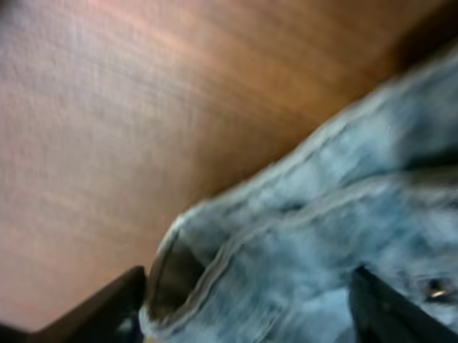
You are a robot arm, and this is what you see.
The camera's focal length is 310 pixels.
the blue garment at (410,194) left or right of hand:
right
